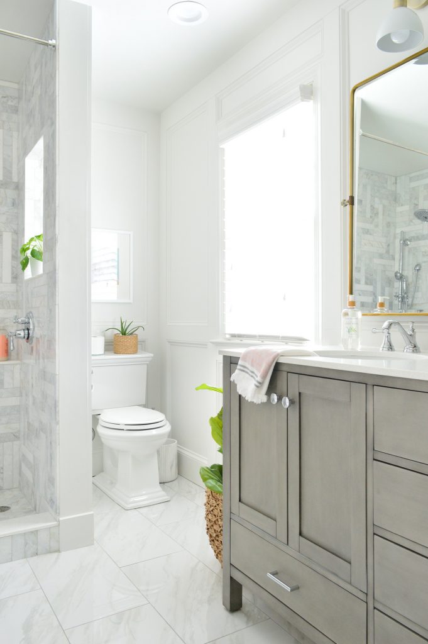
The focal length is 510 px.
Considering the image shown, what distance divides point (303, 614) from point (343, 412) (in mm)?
620

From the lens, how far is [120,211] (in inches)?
139

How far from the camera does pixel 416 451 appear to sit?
1.11 m

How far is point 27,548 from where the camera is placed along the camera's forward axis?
2.20 meters

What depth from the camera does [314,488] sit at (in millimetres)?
1402

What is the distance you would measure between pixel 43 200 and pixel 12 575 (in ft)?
5.70

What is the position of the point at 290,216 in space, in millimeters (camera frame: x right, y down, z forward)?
(368, -512, 2453)

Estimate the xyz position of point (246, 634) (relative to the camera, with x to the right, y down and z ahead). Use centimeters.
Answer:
(10, 102, 165)

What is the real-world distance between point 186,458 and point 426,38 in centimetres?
259

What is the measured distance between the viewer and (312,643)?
1614 mm

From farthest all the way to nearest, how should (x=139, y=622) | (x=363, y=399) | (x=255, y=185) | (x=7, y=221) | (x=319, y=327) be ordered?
1. (x=7, y=221)
2. (x=255, y=185)
3. (x=319, y=327)
4. (x=139, y=622)
5. (x=363, y=399)

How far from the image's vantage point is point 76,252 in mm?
2336

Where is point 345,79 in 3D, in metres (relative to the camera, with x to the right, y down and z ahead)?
(0.54, -0.99, 2.08)

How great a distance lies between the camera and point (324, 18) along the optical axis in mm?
2193

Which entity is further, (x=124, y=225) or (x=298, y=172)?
(x=124, y=225)

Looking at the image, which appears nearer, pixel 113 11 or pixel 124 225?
pixel 113 11

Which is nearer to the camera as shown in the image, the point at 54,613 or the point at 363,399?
the point at 363,399

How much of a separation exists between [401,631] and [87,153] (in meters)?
2.16

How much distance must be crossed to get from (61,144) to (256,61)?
1131 mm

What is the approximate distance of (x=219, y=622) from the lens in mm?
1720

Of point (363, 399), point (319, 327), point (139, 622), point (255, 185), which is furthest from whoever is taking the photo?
point (255, 185)

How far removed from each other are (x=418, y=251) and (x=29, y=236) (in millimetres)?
2181

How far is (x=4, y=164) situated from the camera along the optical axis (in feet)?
10.5
